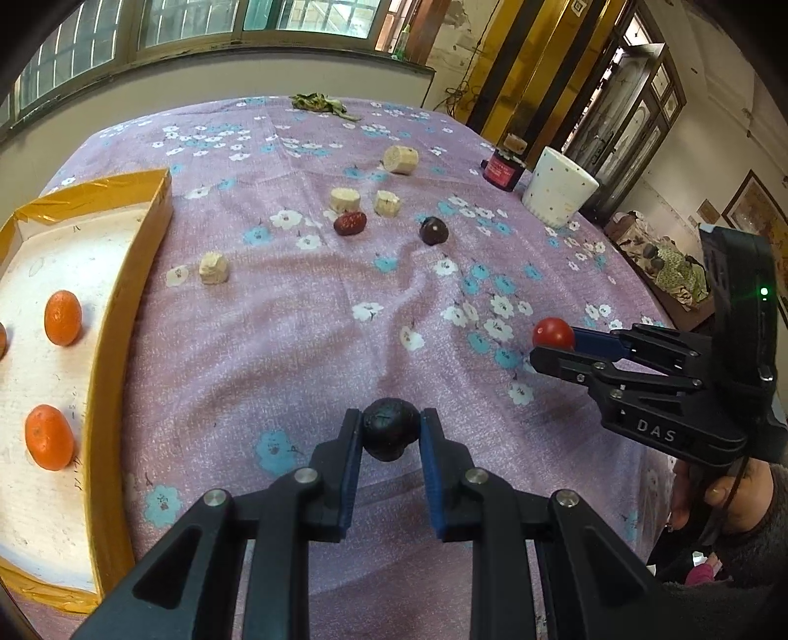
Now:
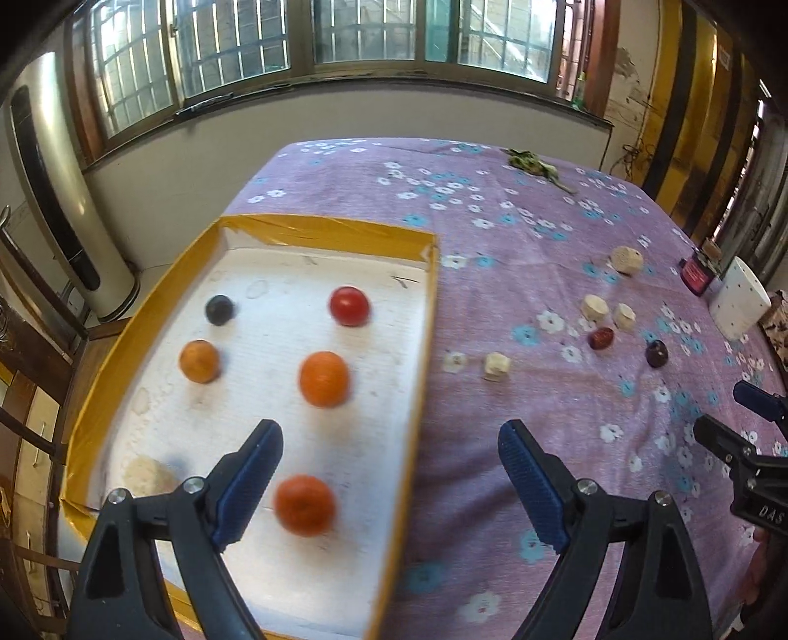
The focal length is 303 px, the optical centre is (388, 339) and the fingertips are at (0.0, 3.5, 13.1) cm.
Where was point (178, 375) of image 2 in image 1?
out of view
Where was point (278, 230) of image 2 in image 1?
[53, 209]
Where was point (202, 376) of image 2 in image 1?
out of view
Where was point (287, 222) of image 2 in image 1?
[58, 198]
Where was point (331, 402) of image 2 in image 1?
[69, 339]
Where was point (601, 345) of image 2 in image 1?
[352, 230]
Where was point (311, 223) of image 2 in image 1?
[75, 192]
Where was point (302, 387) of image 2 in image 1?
[47, 332]
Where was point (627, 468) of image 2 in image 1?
[397, 345]
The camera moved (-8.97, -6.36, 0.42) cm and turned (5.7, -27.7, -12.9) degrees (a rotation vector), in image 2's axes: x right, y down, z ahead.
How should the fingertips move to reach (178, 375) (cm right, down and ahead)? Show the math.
In image 1: out of view, so can't triangulate
Estimated depth ≈ 19.8 cm
Right of the camera ≈ -16.8 cm
Down from the camera ≈ 2.9 cm
Offset = (right, down, depth) - fingertips = (-16.8, 2.9, 19.8) - (0.0, 3.5, 13.1) = (-16.8, -0.6, 6.7) cm
Would the fingertips close on that exact spot? no
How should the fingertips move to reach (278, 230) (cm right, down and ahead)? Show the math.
In image 1: (53, 209)
Lens distortion: too large to triangulate
Estimated depth ≈ 27.3 cm
Right of the camera ≈ -11.0 cm
Down from the camera ≈ -10.8 cm
Offset = (right, down, depth) - fingertips = (-11.0, -10.8, 27.3) - (0.0, 3.5, 13.1) = (-11.0, -14.3, 14.2) cm
Would the fingertips close on that exact spot? no
